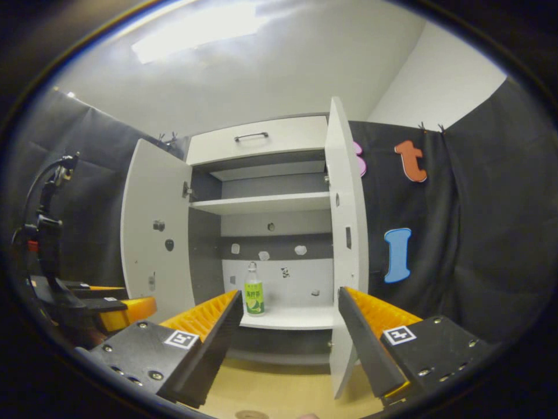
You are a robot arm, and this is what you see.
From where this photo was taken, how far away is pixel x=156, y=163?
About 41.2 cm from the camera.

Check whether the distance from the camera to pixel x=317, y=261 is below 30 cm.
No.

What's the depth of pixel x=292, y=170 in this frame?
The camera is 72.8 cm from pixel x=292, y=170.

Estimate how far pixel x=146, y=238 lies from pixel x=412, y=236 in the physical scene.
It comes to 106.3 cm.

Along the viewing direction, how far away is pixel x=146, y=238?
Somewhere near 36.9 cm.

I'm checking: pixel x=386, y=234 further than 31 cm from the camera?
Yes.

